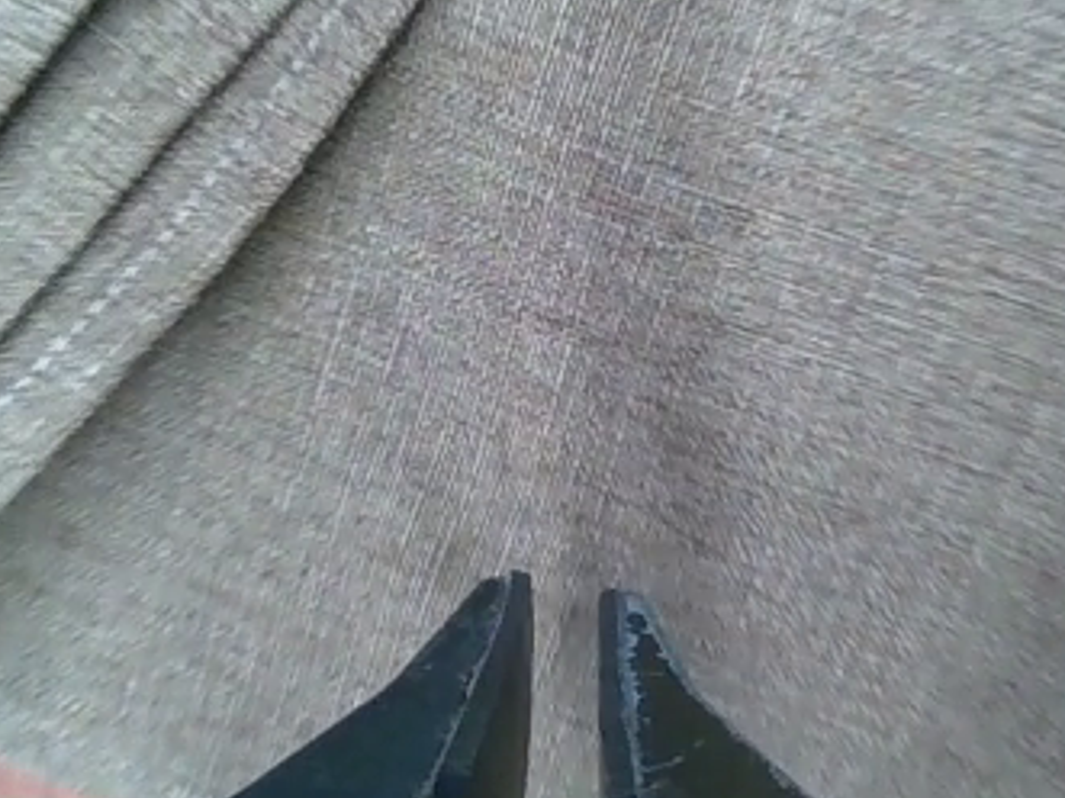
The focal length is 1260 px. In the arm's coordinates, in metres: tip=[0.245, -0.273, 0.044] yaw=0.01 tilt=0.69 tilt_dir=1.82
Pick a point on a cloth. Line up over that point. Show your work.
Cloth: at (851, 139)
Where the gripper would land: (601, 558)
Gap right in the image ≈ 0.032 m
Gap up in the image ≈ 0.056 m
Image right, in the arm's axes = (cos(yaw), sin(yaw)) = (cos(0.01), sin(0.01)) = (1.000, 0.010)
Image up, in the arm's axes = (-sin(yaw), cos(yaw)) = (-0.010, 1.000)
Move = gap right × image right + gap up × image up = 0.032 × (1.000, 0.010) + 0.056 × (-0.010, 1.000) = (0.031, 0.056) m
Target = tip + move = (0.245, -0.273) + (0.031, 0.056) = (0.276, -0.217) m
Distance to move = √(0.031² + 0.056²) = 0.064 m
Lined up already (within 0.02 m)? 0.064 ≥ 0.02, so no
